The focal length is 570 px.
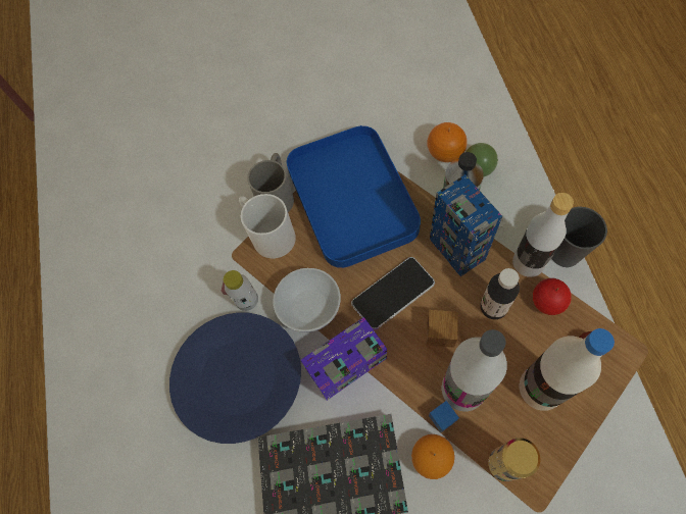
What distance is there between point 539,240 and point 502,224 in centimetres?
17.3

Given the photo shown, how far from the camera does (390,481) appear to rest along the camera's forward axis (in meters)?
0.886

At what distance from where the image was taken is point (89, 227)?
1.141 metres

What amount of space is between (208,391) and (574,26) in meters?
1.911

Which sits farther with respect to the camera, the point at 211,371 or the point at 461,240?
the point at 211,371

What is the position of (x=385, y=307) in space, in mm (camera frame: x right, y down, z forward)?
(76, 90, 1021)

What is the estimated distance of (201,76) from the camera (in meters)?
1.274

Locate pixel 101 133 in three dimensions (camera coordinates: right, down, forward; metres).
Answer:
(-0.499, -0.258, 1.231)

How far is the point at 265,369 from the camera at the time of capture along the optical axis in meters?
0.998

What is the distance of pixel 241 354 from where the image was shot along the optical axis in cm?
101.3

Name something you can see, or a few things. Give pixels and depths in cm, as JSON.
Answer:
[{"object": "bottle", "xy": [500, 294], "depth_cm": 90.7}, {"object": "cup", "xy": [581, 235], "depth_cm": 101.8}, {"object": "box", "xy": [463, 224], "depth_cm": 89.1}, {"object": "tray", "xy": [353, 196], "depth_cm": 112.3}]

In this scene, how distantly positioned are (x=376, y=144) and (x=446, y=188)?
0.295m

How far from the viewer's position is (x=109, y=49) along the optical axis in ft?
4.341

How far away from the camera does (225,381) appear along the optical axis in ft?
3.266

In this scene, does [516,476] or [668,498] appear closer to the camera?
[516,476]

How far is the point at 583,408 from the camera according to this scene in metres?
0.932

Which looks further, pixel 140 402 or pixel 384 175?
pixel 384 175

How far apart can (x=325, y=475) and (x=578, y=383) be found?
16.14 inches
